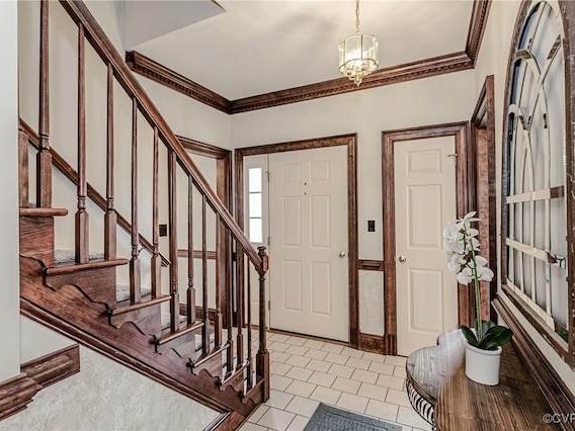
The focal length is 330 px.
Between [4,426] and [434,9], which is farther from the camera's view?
[434,9]

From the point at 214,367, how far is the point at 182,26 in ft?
7.25

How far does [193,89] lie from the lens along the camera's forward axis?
3.21 m

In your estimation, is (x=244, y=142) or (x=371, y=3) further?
(x=244, y=142)

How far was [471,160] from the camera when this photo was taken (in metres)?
2.71

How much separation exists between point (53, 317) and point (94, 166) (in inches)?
56.5

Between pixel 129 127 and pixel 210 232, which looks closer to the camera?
pixel 129 127

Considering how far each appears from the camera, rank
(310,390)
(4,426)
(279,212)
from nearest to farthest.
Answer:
(4,426) < (310,390) < (279,212)

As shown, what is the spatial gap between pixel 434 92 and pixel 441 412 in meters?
2.66

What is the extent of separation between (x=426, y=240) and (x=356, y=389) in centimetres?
136

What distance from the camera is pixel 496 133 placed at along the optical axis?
1.70 meters

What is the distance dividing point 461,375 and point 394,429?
3.92 ft

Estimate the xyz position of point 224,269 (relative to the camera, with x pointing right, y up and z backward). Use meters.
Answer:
(-0.69, -0.59, -3.61)

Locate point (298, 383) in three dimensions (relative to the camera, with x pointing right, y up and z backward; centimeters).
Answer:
(8, -129, -255)

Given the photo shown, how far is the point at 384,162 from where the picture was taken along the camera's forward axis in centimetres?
304

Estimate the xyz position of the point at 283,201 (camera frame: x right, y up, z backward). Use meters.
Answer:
(-0.04, 0.15, -3.58)

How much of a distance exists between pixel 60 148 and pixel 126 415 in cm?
156

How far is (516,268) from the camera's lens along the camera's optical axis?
1.29 m

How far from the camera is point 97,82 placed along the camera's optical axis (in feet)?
7.53

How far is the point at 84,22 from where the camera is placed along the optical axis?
121 centimetres

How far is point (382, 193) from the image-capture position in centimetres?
305

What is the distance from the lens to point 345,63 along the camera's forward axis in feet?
6.61

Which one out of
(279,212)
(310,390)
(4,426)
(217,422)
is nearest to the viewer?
(4,426)
